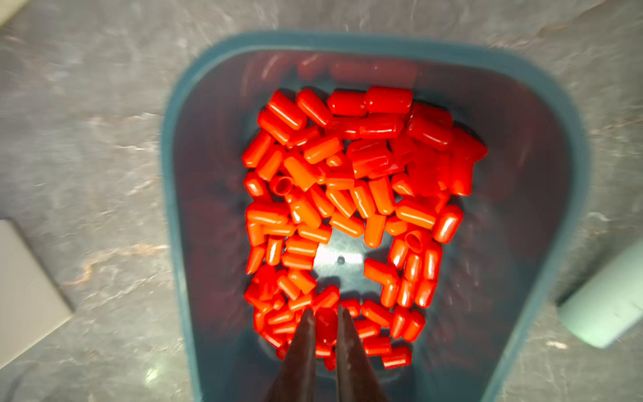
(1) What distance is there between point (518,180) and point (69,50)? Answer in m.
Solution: Looks like 0.279 m.
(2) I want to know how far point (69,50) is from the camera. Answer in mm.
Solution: About 154 mm from the camera.
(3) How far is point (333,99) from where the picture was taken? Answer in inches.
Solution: 5.1 in or so.
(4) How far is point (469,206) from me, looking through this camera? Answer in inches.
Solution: 5.3 in or so.
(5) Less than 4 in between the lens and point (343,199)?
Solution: no
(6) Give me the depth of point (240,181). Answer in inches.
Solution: I'd estimate 5.9 in.
